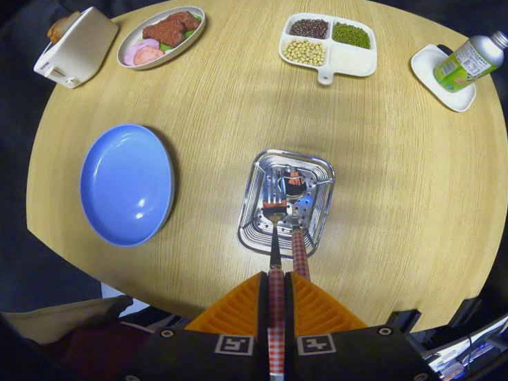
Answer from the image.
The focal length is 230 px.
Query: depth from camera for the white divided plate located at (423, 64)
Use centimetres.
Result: 26.7 cm.
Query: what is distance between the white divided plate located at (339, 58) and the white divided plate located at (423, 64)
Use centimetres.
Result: 15.5 cm.
